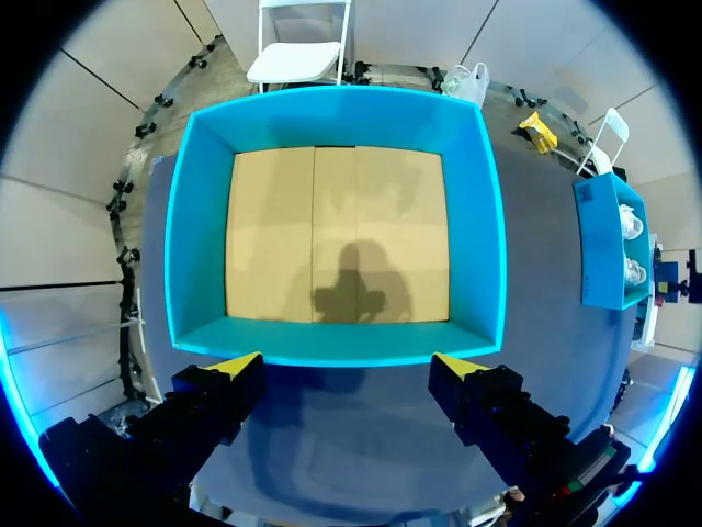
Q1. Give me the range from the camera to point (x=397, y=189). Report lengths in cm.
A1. 33.9 cm

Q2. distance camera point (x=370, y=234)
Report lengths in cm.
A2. 34.0 cm

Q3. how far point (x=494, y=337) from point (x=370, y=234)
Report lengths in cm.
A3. 22.1 cm

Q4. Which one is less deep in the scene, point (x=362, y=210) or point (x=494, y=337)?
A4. point (x=494, y=337)

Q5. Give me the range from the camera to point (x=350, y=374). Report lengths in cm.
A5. 34.3 cm

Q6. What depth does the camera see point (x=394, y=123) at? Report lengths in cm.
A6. 26.8 cm

